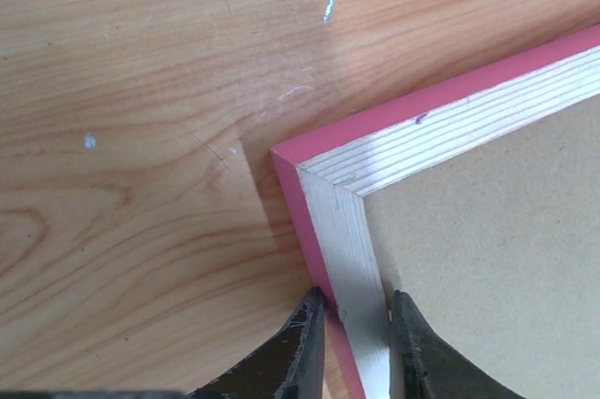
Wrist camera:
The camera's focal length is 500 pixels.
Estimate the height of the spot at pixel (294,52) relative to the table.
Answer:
About 0 mm.
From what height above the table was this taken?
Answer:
About 123 mm.
